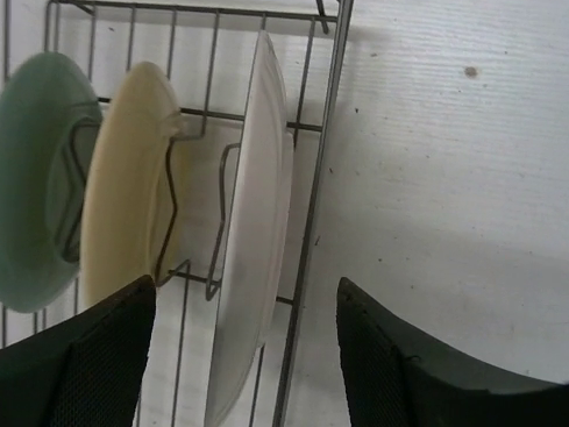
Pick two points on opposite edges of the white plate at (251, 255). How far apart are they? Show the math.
Actual size ≈ 13.2 cm
Edges: (233, 406), (279, 66)
Apparent size = √((279 - 233)² + (406 - 66)²) = 343 px
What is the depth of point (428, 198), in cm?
27.5
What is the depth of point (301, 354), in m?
0.320
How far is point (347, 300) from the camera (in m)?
0.127
